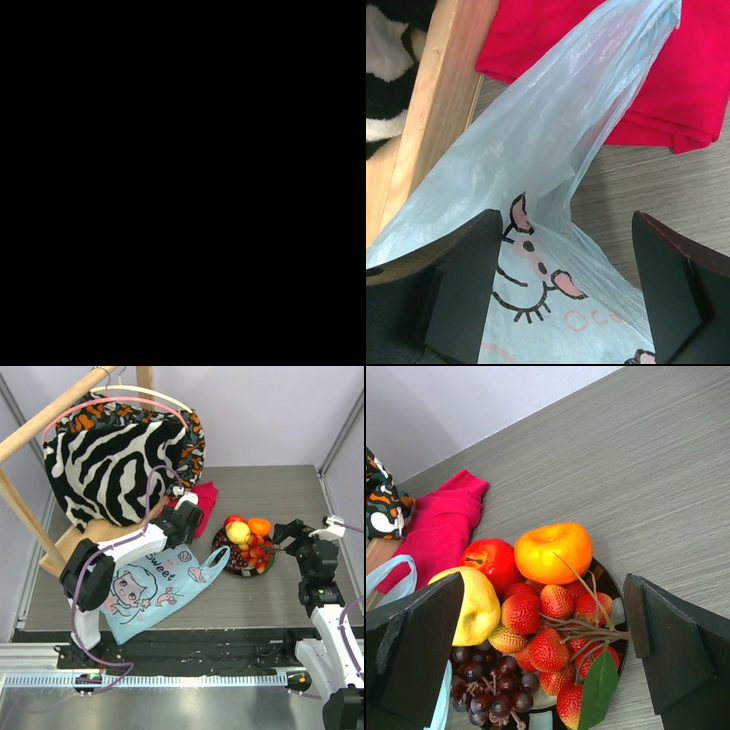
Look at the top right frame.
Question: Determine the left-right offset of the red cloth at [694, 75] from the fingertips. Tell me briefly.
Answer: Estimate: 8.2 cm to the right.

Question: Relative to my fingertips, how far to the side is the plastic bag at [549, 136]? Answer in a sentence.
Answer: It's 1.0 cm to the left.

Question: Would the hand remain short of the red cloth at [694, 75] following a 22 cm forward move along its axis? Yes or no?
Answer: no

